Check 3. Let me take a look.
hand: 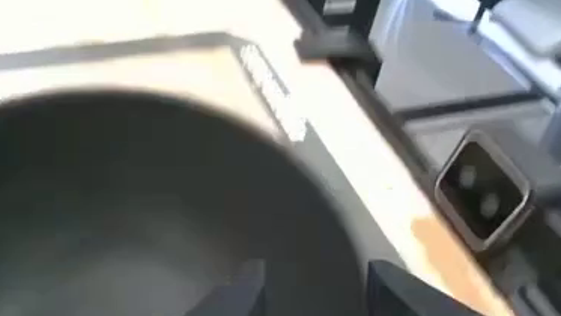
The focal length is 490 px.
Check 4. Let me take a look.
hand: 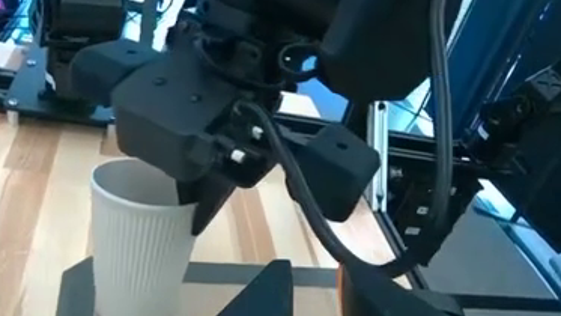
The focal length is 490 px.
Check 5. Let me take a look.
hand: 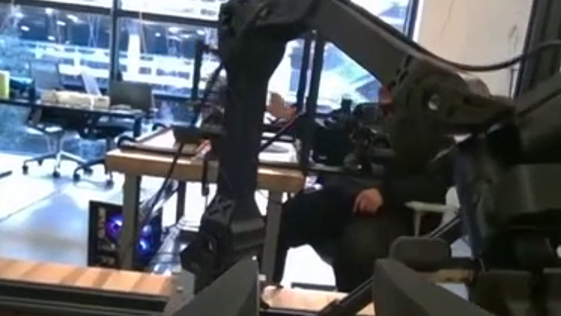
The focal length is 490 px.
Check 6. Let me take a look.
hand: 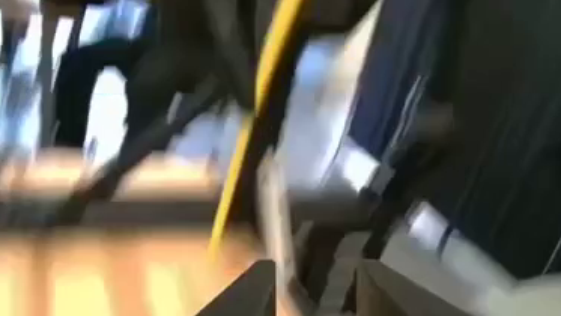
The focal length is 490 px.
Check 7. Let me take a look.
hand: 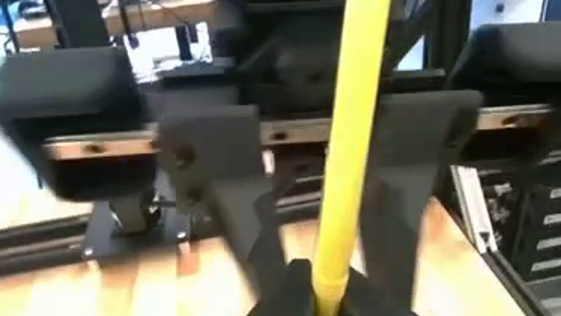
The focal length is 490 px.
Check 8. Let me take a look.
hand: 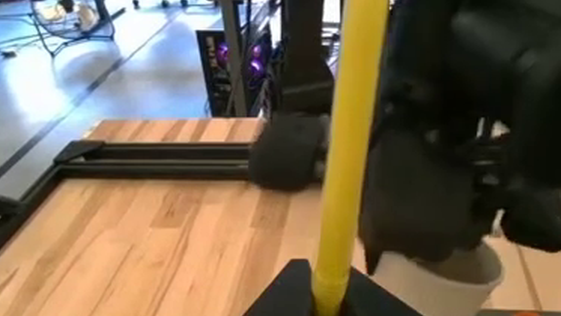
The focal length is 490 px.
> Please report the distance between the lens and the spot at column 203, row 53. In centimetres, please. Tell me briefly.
Roughly 268.8 centimeters from the viewpoint.
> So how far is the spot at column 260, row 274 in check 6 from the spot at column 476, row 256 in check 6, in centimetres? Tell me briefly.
approx 248.1 centimeters
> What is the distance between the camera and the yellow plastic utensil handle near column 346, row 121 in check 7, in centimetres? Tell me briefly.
7.6 centimeters.
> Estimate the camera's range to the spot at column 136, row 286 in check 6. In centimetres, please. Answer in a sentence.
It's roughly 49.6 centimeters from the lens.
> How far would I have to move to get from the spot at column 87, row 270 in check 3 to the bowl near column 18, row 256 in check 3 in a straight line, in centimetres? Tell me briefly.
2.6 centimeters or so.
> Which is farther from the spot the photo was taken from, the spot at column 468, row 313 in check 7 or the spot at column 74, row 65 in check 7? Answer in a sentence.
It's the spot at column 468, row 313 in check 7.
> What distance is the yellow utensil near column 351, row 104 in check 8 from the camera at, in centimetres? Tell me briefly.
Roughly 7.5 centimeters from the viewpoint.
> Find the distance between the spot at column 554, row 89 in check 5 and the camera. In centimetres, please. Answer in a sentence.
It's about 36.7 centimeters away.
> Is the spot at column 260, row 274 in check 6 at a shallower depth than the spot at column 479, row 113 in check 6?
yes
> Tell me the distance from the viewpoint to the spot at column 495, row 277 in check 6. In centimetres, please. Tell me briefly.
Depth: 221.0 centimeters.
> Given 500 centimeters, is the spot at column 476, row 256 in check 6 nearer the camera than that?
yes
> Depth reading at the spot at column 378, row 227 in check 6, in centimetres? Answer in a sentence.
The depth is 71.9 centimeters.
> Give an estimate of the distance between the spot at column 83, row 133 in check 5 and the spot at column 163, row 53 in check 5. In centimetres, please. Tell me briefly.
Close to 103.2 centimeters.
